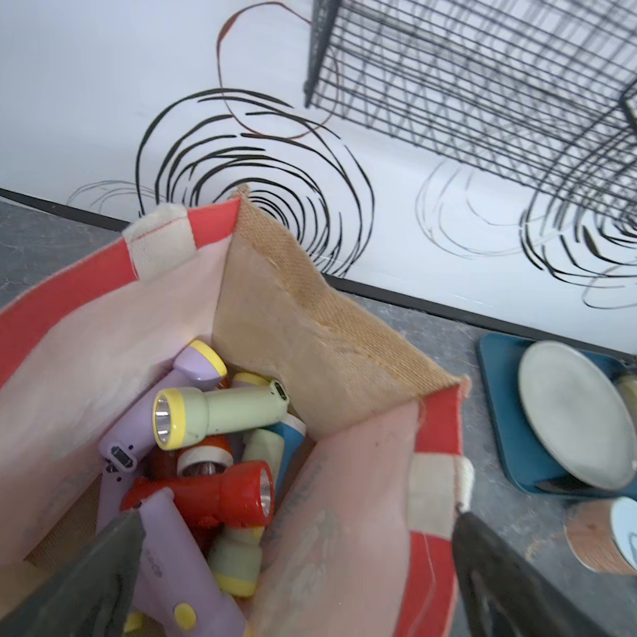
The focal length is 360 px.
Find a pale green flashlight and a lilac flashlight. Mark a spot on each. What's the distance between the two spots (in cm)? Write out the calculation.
Pale green flashlight: pixel (192, 414), depth ≈ 28.1 cm
Lilac flashlight: pixel (199, 368), depth ≈ 32.9 cm
Difference across the image ≈ 3.0 cm
Depth difference = 32.9 − 28.1 = 4.8 cm
Total distance = √(difference across the image² + depth difference²) = √(3.0² + 4.8²) = 5.7 cm
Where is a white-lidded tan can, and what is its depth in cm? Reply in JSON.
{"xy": [613, 534], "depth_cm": 40.5}
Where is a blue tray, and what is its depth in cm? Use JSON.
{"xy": [528, 465], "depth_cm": 48.0}
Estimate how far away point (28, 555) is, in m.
0.29
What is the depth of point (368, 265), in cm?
54.3
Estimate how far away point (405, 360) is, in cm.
21.6
